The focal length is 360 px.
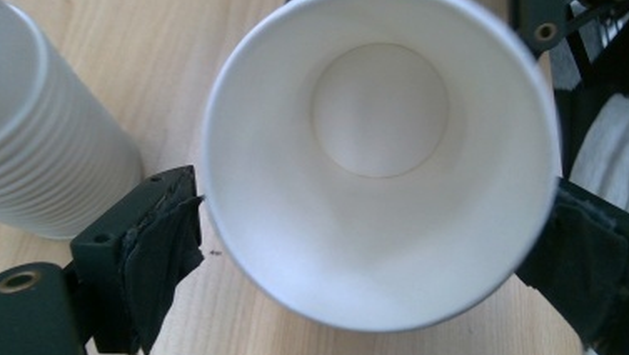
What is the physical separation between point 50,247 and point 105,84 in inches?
4.13

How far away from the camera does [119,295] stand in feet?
0.21

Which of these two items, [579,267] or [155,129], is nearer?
[579,267]

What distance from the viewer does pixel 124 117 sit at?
22.3 cm

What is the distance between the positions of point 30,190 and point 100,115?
1.72 inches

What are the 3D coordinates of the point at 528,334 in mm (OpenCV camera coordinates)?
(118, 87, 198)

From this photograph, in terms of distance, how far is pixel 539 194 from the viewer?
0.238 feet

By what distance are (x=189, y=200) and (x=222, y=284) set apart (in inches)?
4.82

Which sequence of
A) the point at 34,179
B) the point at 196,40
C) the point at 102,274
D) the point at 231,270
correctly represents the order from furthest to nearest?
the point at 196,40 > the point at 231,270 > the point at 34,179 > the point at 102,274

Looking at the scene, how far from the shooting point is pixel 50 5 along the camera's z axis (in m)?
0.25

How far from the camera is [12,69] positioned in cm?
11.2

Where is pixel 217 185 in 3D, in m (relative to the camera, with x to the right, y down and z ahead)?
(-0.021, 0.002, 0.080)

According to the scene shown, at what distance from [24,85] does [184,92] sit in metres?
0.12

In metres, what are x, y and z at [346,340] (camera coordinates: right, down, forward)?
(0.017, 0.086, 0.189)

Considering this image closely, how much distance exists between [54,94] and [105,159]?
1.80 inches

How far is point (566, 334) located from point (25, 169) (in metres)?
0.27

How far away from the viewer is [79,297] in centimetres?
6.2

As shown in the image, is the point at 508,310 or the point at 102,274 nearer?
the point at 102,274

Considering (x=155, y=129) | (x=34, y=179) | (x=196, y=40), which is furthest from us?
(x=196, y=40)

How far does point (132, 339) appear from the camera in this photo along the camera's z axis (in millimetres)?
68

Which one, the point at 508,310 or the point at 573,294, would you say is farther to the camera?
the point at 508,310

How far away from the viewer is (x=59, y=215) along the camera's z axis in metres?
0.17

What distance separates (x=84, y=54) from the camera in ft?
0.78
